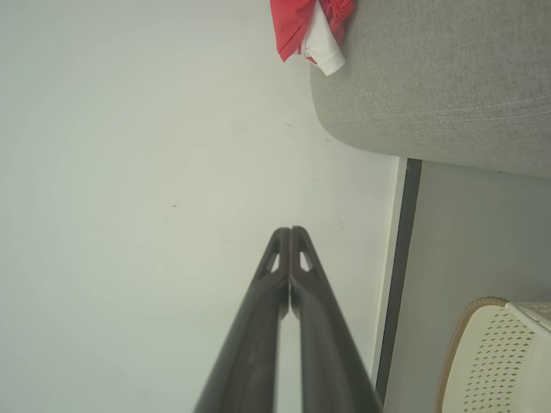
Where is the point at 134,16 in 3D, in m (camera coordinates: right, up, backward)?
(-0.253, 0.340, -0.542)

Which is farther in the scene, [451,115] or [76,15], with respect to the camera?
[76,15]

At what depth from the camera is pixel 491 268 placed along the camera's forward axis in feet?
1.517

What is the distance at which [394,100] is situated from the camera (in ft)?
0.797

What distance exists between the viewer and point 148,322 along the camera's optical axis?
67.2 centimetres

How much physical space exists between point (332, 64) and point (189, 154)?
1.281 ft

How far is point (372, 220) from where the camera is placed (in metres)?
0.703

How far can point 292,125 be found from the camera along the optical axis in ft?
2.062

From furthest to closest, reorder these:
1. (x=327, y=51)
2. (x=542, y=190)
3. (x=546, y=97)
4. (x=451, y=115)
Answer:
1. (x=542, y=190)
2. (x=327, y=51)
3. (x=451, y=115)
4. (x=546, y=97)

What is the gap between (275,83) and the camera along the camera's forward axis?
60.6 centimetres

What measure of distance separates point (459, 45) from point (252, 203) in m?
0.520

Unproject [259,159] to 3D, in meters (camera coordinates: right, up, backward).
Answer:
(-0.034, 0.102, -0.634)

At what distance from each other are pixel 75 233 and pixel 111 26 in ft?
1.315

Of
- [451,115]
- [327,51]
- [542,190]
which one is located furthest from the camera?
[542,190]

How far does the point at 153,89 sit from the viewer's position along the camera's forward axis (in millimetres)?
575

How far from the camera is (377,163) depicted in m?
0.673

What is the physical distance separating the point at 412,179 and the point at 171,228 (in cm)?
57.6

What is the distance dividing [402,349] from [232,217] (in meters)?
0.558

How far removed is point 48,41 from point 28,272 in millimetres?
450

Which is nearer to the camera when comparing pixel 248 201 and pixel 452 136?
pixel 452 136

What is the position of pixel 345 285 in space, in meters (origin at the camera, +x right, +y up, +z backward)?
(0.189, -0.213, -0.731)

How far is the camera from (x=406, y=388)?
662mm
